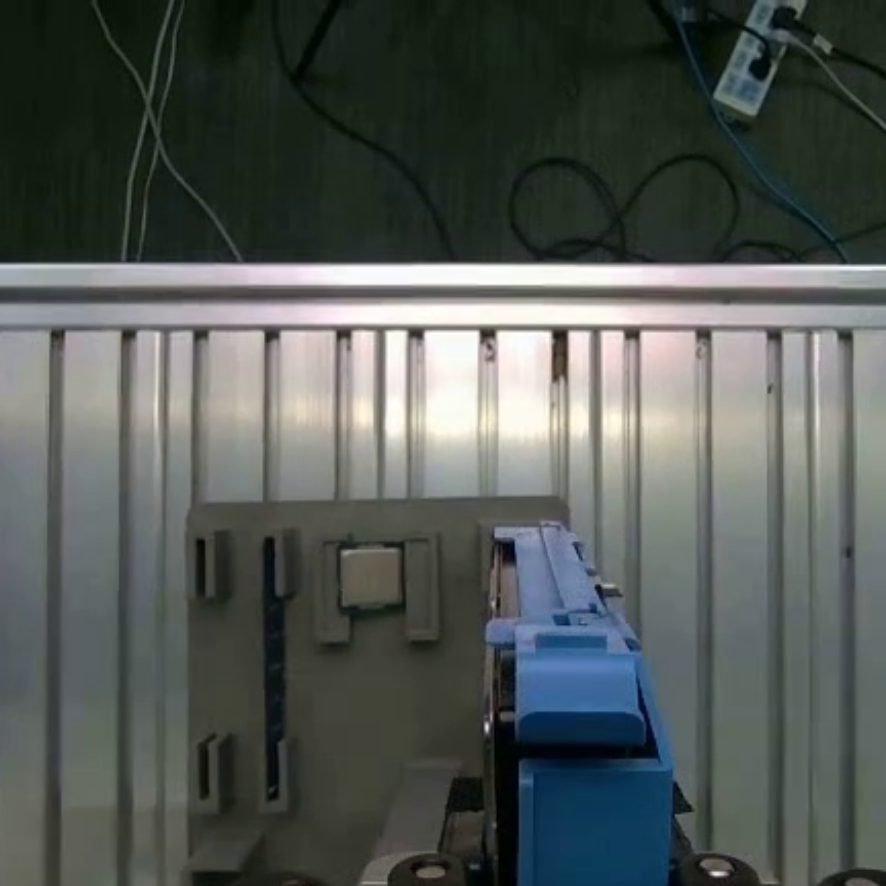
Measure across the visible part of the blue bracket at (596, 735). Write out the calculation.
True size ~ 2.1 cm
Edge pixels: (520, 744), (663, 729)
Apparent size = sqrt((663 - 520)**2 + (744 - 729)**2) = 144 px
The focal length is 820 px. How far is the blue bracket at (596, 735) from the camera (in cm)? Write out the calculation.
Distance = focal length * true size / apparent size = 820 * 2.1 / 144 = 12.0 cm
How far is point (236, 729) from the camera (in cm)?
43.7
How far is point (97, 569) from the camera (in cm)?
44.7
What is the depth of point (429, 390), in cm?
45.1
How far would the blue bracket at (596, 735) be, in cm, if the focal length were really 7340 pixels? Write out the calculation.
Distance = focal length * true size / apparent size = 7340 * 2.1 / 144 = 107.0 cm
